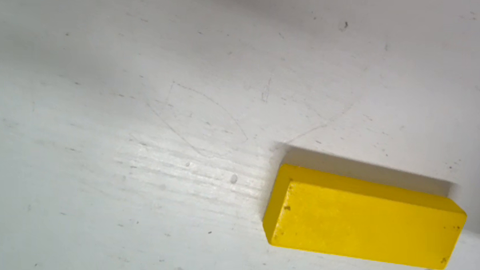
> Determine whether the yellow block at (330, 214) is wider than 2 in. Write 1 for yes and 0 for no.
0
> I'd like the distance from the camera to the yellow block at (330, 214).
6.5 in
